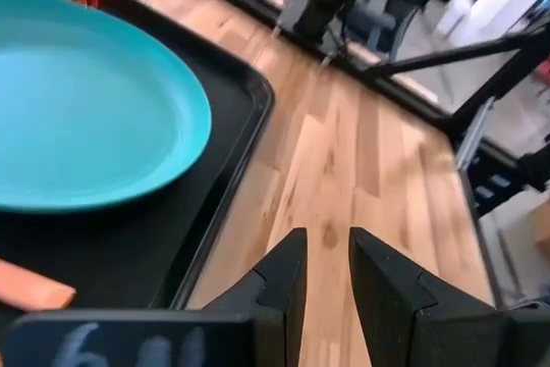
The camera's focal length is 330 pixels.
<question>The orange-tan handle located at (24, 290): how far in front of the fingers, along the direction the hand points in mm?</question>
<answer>Something like 62 millimetres.</answer>
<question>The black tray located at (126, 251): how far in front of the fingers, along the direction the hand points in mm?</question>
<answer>Something like 117 millimetres.</answer>
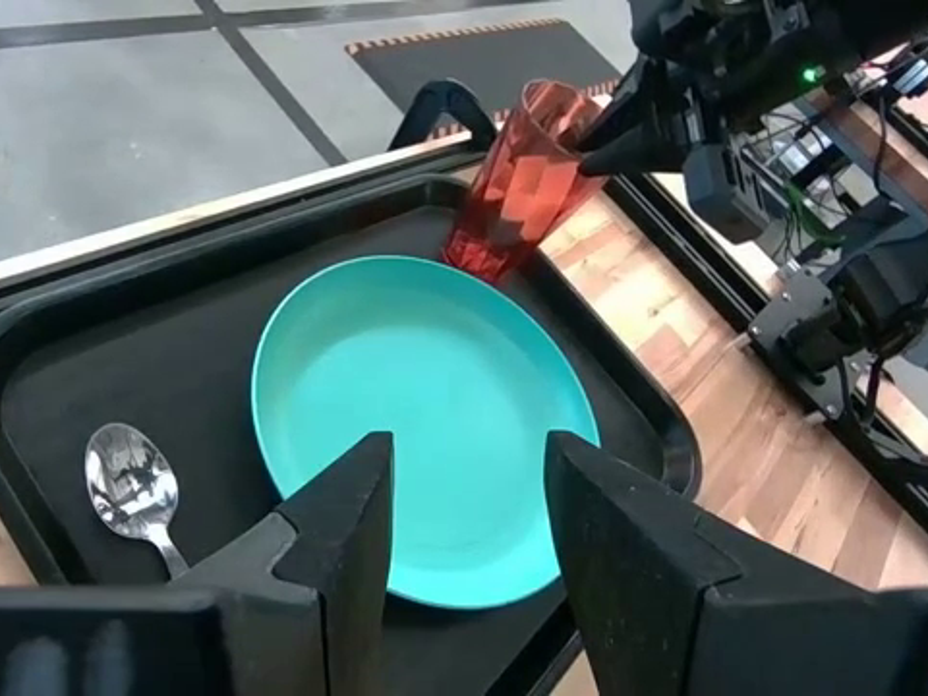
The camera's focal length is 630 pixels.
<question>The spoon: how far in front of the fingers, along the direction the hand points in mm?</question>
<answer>Something like 193 millimetres.</answer>
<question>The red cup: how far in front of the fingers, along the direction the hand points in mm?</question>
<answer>Something like 364 millimetres.</answer>
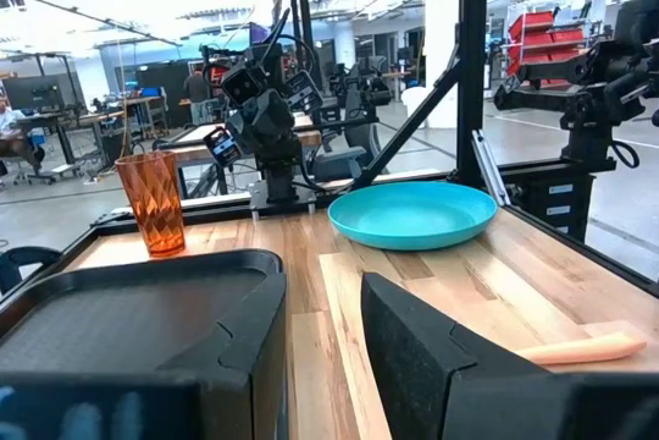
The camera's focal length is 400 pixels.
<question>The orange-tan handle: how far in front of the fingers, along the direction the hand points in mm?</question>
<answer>Something like 170 millimetres.</answer>
